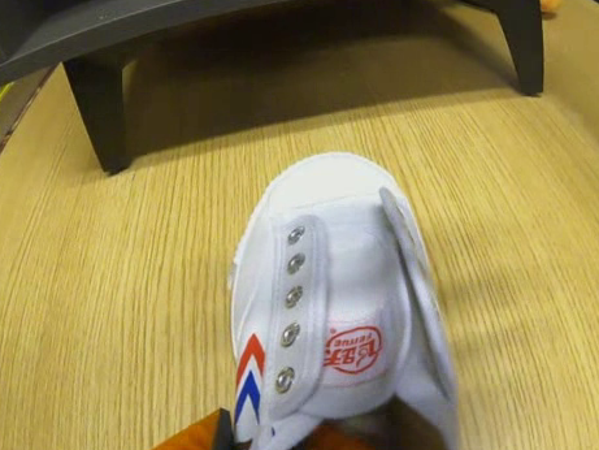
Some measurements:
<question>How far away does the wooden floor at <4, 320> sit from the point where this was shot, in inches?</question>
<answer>About 7.9in.</answer>
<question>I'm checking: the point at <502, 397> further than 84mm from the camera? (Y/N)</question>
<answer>Y.</answer>
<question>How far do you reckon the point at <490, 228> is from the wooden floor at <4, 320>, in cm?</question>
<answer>Roughly 27.2cm in a straight line.</answer>
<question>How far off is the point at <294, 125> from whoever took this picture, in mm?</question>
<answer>Looks like 266mm.</answer>
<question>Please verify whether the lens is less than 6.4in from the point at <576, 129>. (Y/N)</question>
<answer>N.</answer>
